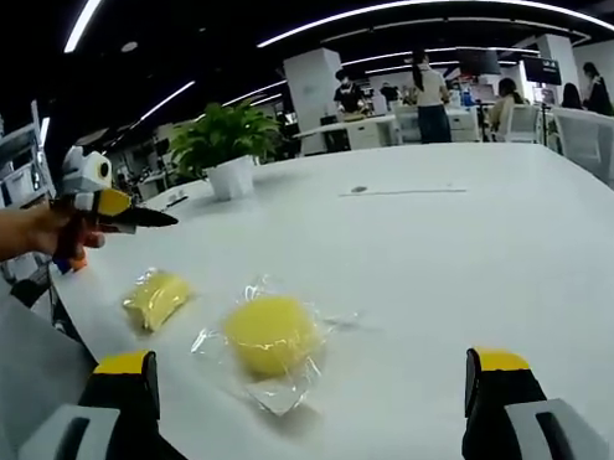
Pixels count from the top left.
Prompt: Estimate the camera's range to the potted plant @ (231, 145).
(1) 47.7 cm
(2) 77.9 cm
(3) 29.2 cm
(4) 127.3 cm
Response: (2) 77.9 cm

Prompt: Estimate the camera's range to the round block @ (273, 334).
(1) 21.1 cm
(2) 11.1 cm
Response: (1) 21.1 cm

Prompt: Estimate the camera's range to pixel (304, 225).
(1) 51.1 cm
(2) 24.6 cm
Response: (1) 51.1 cm

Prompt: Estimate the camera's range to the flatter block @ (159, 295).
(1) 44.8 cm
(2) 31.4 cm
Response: (2) 31.4 cm

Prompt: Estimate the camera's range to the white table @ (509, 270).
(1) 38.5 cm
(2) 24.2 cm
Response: (2) 24.2 cm

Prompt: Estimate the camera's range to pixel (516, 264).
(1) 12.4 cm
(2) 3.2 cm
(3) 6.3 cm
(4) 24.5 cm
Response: (4) 24.5 cm

